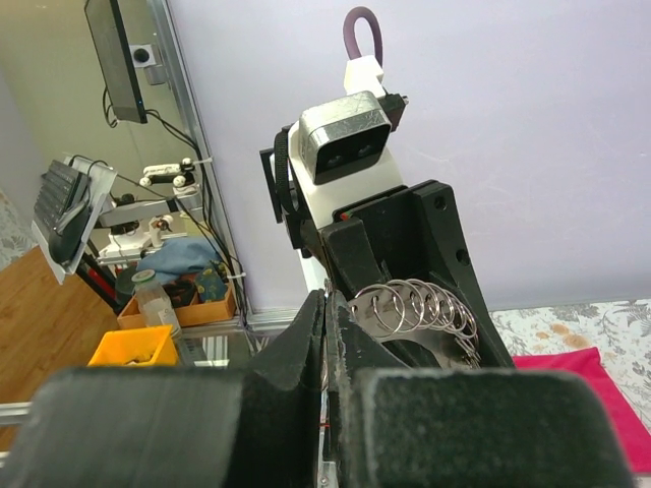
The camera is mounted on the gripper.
camera depth of pixel column 103, row 310: 238cm
camera range to pixel column 146, row 129: 229cm
pixel column 172, row 257/pixel column 28, row 33 farther from lens: Pixel column 28, row 33
depth at pixel column 400, row 20: 67cm
closest to lens, pixel column 497, row 180 or pixel column 362, row 163: Pixel column 362, row 163
